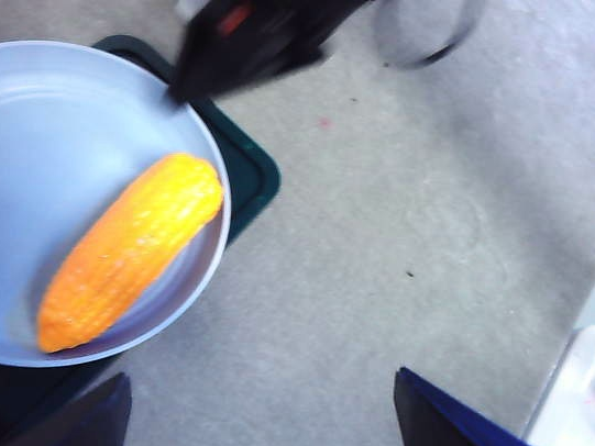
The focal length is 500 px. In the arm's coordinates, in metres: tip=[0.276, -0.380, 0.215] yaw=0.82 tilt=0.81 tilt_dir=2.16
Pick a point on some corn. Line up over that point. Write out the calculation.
Corn: pixel (130, 265)
Going straight down, the gripper lands at: (193, 445)
Gap right in the image ≈ -0.044 m
Gap up in the image ≈ 0.086 m
Image right, in the arm's axes = (cos(yaw), sin(yaw)) = (cos(0.82), sin(0.82)) = (0.682, 0.731)
Image up, in the arm's axes = (-sin(yaw), cos(yaw)) = (-0.731, 0.682)
Move = gap right × image right + gap up × image up = -0.044 × (0.682, 0.731) + 0.086 × (-0.731, 0.682) = (-0.093, 0.026) m
Goal = tip + move = (0.276, -0.380) + (-0.093, 0.026) = (0.183, -0.354) m
Length of the move = √((-0.093)² + 0.026²) = 0.097 m
Lined up before moving (within 0.02 m)? 0.097 ≥ 0.02, so no
